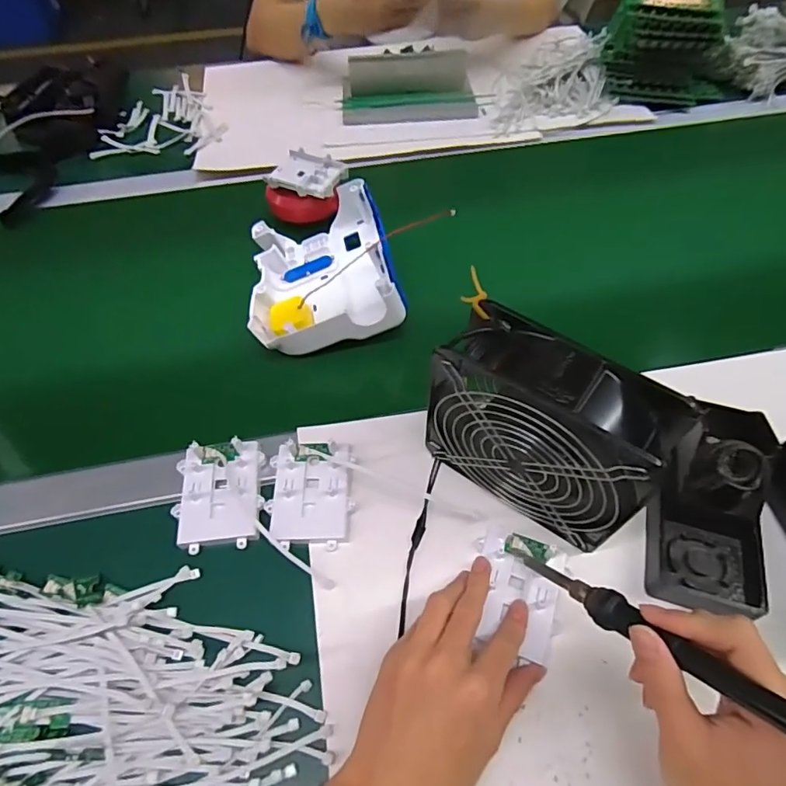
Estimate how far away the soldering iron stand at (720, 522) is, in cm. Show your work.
Edges: (719, 404), (704, 610)
Real span ~ 15.1 cm
Apparent span = sqrt((719 - 704)**2 + (610 - 404)**2) = 207 px
Focal length ~ 510 px
Distance = focal length * real span / apparent span = 510 * 15.1 / 207 = 37.2 cm
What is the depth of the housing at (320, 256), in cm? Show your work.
Edges: (247, 324), (397, 279)
Real span ~ 16.3 cm
Apparent span = sqrt((397 - 247)**2 + (324 - 279)**2) = 157 px
Distance = focal length * real span / apparent span = 510 * 16.3 / 157 = 52.9 cm
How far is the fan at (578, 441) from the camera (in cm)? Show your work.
Edges: (433, 353), (657, 483)
Real span ~ 18.0 cm
Apparent span = sqrt((657 - 433)**2 + (483 - 353)**2) = 259 px
Distance = focal length * real span / apparent span = 510 * 18.0 / 259 = 35.4 cm
